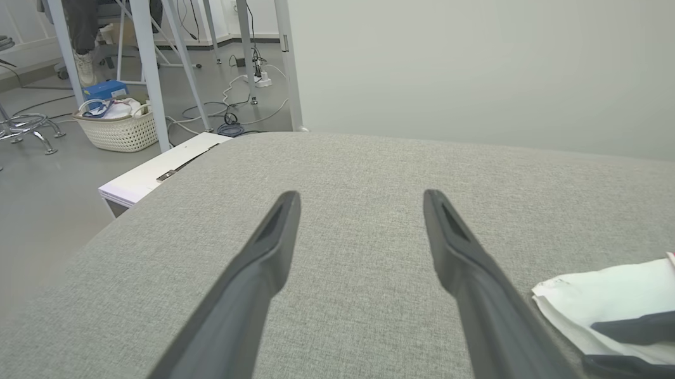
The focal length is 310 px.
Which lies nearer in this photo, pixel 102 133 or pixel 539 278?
pixel 539 278

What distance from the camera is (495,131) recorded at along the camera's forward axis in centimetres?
63.0

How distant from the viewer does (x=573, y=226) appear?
262mm

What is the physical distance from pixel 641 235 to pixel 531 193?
0.301 feet

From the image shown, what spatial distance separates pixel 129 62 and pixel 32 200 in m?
1.51

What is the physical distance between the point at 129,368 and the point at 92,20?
253.1 centimetres

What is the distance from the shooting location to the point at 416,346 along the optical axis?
0.640 feet

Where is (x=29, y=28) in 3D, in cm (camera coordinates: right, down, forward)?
(-225.7, -117.8, 217.6)

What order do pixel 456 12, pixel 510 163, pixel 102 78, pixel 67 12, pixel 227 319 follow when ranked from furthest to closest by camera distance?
pixel 102 78
pixel 67 12
pixel 456 12
pixel 510 163
pixel 227 319

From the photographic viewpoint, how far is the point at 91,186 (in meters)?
1.08

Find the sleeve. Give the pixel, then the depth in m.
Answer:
[615,290], 0.209 m

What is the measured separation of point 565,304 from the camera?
0.21 m

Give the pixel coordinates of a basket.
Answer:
(118,129)

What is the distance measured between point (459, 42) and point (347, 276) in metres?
0.51

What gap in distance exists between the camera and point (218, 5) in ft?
8.74

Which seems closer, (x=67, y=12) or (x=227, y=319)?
(x=227, y=319)

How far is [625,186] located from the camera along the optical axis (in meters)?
0.31

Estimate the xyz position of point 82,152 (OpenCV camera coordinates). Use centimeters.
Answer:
(-107.5, -15.5, 130.2)

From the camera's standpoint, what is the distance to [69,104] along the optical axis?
1.84 meters
